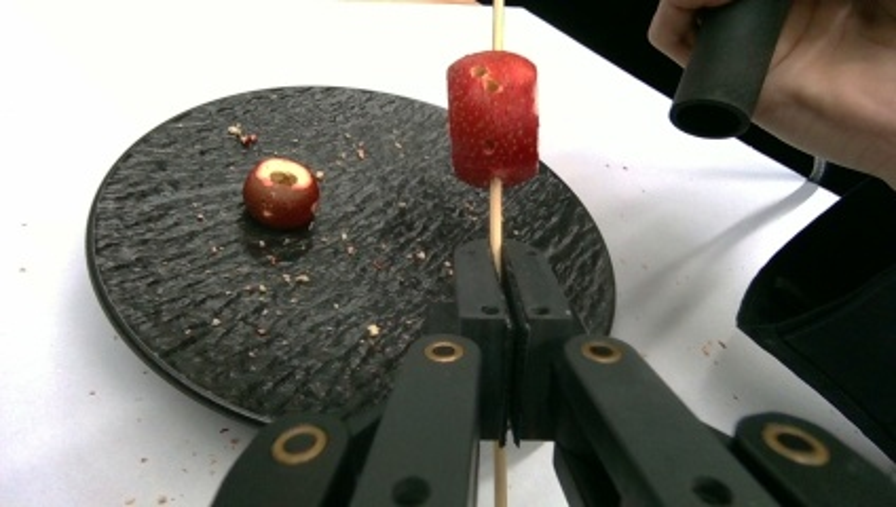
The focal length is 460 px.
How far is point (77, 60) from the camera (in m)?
0.255
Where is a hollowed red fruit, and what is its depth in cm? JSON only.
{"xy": [282, 193], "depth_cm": 18.1}
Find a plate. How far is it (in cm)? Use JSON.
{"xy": [159, 286], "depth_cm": 14.6}
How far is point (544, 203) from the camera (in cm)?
24.0
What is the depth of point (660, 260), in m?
0.261
